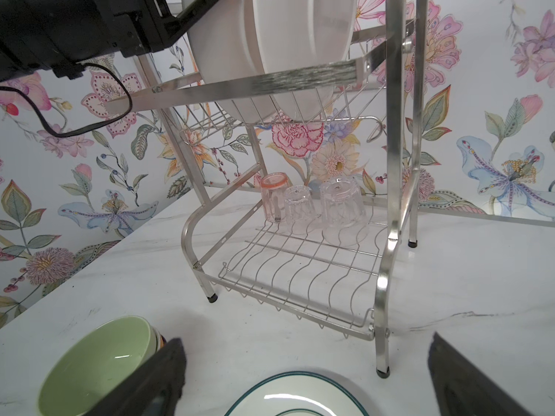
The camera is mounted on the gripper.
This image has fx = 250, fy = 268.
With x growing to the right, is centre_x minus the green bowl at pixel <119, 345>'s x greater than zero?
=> Yes
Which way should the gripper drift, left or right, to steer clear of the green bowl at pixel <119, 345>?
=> Right
